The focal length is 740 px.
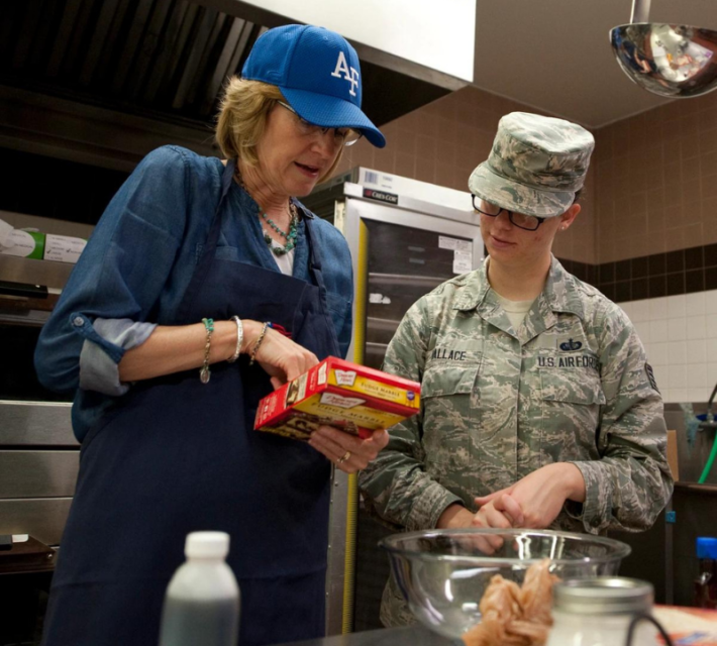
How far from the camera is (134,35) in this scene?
2.28m

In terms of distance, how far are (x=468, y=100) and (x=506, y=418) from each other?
3.83m

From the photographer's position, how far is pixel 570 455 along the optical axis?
1.34 meters

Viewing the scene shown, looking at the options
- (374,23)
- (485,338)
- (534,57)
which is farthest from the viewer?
(534,57)

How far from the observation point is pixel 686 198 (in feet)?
15.1

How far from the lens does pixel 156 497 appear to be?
105cm

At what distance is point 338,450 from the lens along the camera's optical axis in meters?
1.11

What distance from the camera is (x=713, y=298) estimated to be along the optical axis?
4.34 m

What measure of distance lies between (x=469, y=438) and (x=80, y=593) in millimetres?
692

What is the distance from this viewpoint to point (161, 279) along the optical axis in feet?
3.68

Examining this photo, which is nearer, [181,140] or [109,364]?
[109,364]

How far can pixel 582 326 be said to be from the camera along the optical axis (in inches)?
55.3

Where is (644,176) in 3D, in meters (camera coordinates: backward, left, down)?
(-4.89, -1.88, -0.97)

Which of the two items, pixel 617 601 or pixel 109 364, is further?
pixel 109 364

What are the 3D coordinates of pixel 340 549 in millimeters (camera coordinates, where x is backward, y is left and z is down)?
(-2398, 57, 730)

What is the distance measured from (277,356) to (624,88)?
167 inches

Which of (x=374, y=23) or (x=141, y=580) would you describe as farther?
(x=374, y=23)

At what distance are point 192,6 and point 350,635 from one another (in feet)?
6.60

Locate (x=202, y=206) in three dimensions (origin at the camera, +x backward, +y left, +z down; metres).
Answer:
(-1.18, 0.25, -0.19)

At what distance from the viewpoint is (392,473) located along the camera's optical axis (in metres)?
1.30

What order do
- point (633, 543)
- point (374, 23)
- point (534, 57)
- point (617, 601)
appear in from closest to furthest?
point (617, 601) < point (374, 23) < point (633, 543) < point (534, 57)

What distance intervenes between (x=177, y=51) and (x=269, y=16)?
18.8 inches

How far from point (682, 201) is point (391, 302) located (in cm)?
281
